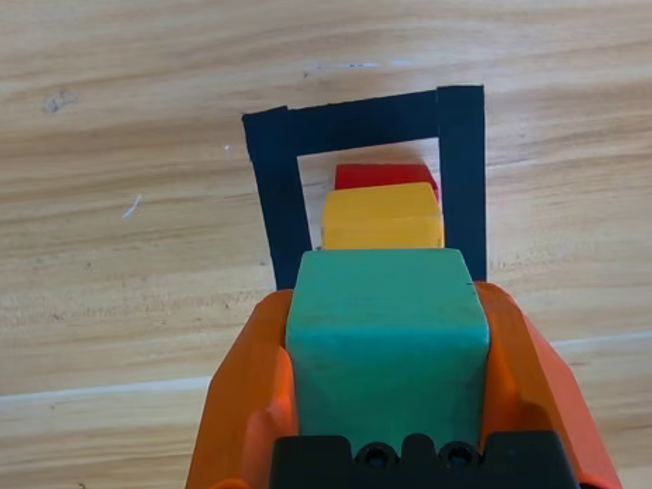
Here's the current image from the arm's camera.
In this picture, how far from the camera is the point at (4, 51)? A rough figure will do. I'd say 0.24 m.
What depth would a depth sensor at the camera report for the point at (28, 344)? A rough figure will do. It's about 0.29 m away.
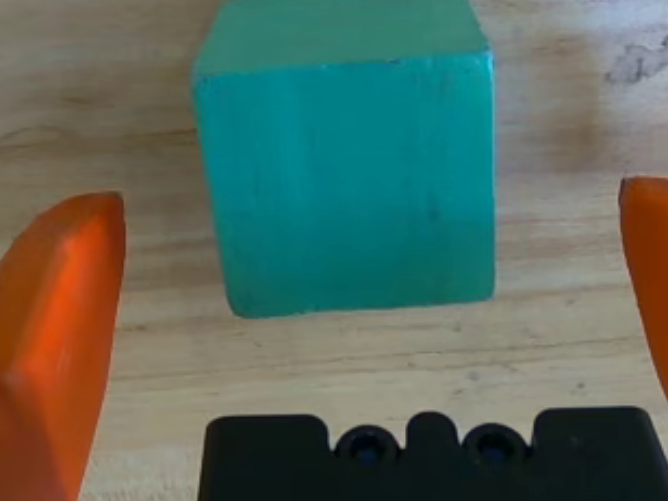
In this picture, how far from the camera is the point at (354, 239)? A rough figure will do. I'd say 0.12 m.
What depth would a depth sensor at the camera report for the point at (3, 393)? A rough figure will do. It's about 0.10 m away.
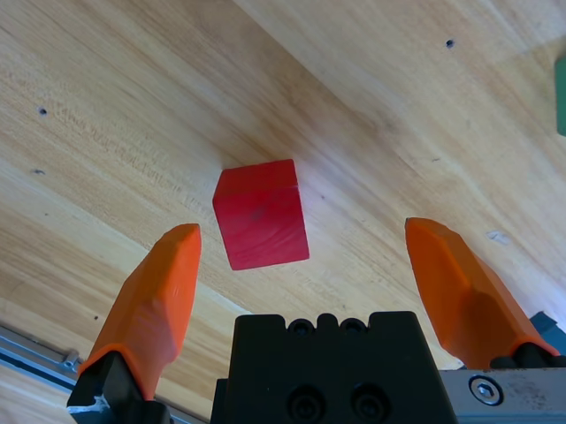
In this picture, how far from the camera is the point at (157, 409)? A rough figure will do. I'd say 0.08 m.
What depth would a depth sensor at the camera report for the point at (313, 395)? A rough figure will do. It's about 0.06 m away.
